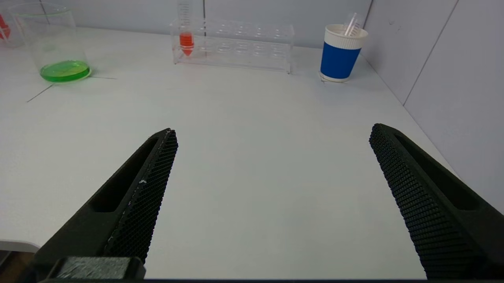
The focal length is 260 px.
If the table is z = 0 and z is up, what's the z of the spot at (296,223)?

roughly 0.0 centimetres

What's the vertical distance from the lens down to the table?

roughly 21.0 centimetres

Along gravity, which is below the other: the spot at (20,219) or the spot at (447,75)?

the spot at (20,219)

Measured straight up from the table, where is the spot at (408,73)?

roughly 4.7 centimetres

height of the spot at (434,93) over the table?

roughly 5.3 centimetres

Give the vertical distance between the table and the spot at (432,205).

roughly 15.1 centimetres

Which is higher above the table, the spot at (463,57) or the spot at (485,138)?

the spot at (463,57)

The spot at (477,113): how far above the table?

roughly 7.1 centimetres

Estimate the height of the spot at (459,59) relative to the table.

roughly 10.7 centimetres

